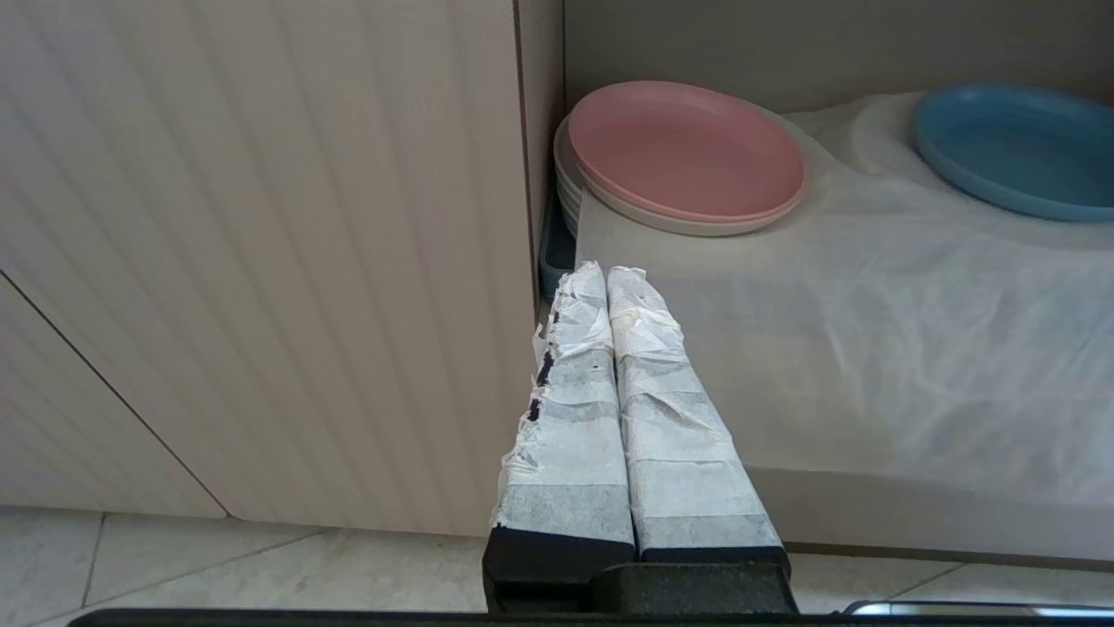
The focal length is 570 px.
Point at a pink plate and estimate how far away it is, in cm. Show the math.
Position in the image: (683, 148)
Endpoints: (565, 133), (805, 185)
Span in the image = sqrt((805 - 565)^2 + (185 - 133)^2) = 246 px
Actual span ≈ 20.0 cm
Distance = focal length * actual span / span in the image = 570 * 20.0 / 246 = 46.3 cm
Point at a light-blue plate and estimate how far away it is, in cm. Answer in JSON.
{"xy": [1009, 148], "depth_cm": 52.2}
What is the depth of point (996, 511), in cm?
62.1
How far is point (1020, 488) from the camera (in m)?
0.546
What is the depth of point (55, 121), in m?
0.343
